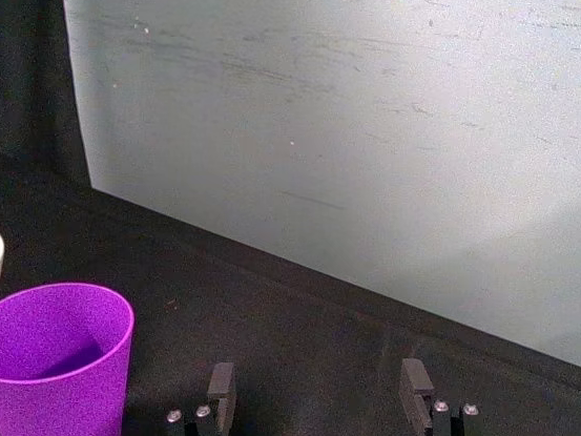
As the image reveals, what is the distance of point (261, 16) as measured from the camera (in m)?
0.670

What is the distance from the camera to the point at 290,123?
27.79 inches

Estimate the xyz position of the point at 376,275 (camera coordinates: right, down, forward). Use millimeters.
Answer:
(152, 102, 730)

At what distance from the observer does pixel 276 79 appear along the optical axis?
0.692 meters

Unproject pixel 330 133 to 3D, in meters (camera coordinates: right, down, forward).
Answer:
(0.065, -0.138, 0.682)

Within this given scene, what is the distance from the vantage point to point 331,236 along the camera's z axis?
2.443ft

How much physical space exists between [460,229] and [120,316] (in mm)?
559

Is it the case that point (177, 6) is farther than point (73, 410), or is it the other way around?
point (177, 6)

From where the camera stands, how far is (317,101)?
2.209 ft

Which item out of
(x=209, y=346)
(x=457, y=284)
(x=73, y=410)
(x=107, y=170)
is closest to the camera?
(x=73, y=410)

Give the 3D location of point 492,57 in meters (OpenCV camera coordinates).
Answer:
(0.269, -0.215, 0.551)

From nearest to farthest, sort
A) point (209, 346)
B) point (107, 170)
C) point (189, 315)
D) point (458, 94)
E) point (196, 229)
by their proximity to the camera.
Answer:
point (209, 346)
point (189, 315)
point (196, 229)
point (458, 94)
point (107, 170)

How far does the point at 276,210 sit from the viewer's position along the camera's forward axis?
0.777m

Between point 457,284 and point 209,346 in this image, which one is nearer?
point 209,346

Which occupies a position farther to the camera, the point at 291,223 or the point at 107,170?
the point at 107,170

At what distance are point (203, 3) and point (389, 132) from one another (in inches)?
15.32

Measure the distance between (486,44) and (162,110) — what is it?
58.2 cm

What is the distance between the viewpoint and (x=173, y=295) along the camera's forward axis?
1.156 ft

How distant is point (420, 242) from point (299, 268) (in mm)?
334

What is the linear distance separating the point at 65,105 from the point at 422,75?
2.146 feet

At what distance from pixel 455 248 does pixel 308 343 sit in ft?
1.362

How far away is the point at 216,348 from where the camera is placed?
31.0 cm

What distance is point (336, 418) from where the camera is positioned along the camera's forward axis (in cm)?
27.1
